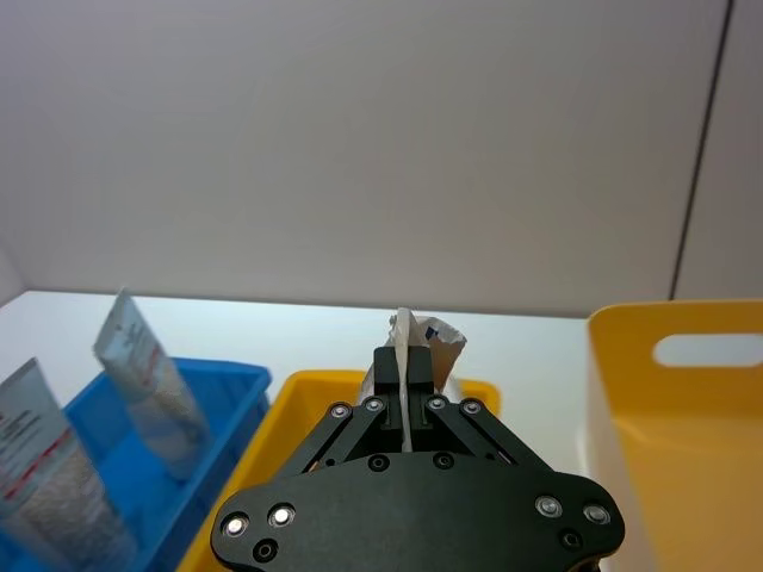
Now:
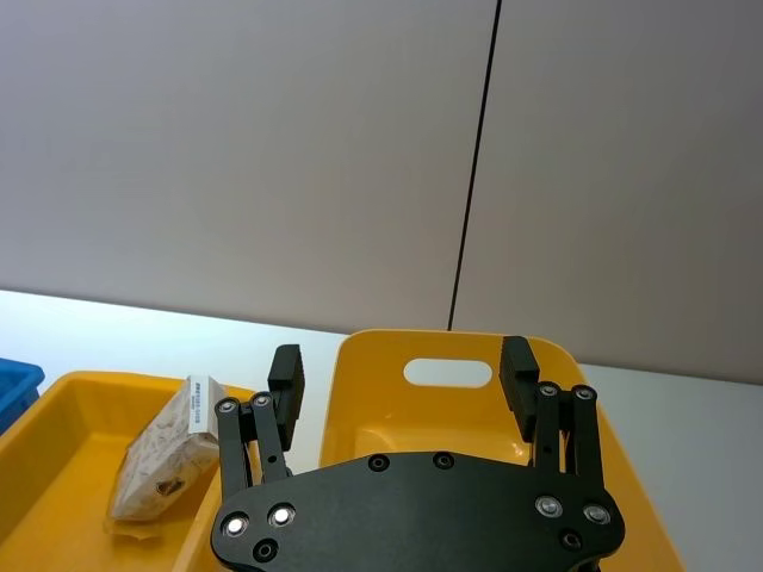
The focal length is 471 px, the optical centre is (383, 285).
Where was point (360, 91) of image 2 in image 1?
[573, 29]
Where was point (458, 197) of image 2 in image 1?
[697, 138]
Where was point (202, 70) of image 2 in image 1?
[387, 45]
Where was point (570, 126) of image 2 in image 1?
out of view
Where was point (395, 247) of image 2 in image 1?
[609, 210]
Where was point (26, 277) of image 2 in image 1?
[220, 285]
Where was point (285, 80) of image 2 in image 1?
[481, 36]
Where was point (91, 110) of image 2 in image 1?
[276, 110]
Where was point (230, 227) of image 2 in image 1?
[417, 211]
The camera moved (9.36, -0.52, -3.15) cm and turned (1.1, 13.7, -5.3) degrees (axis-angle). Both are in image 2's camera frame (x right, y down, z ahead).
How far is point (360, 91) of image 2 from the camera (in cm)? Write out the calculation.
Same point in image 1: (573, 29)
Lens distortion: small
Without the rotation = (573, 29) rotated by (-1.1, -13.7, 5.3) degrees = (471, 70)
Disparity in x = 471 − 360 = 111 px
Pixels from centre = 471 − 383 = 88 px
Depth = (focal length × move right − pixels from centre × move ahead) / disparity = (471 × 9.36 − 88 × (-3.15)) / 111 = (4408.56 − (-277.2)) / 111 = 4685.76 / 111 = 42.2 cm
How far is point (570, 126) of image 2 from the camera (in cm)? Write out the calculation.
Same point in image 1: out of view, so can't triangulate
Estimated depth ≈ 40.4 cm
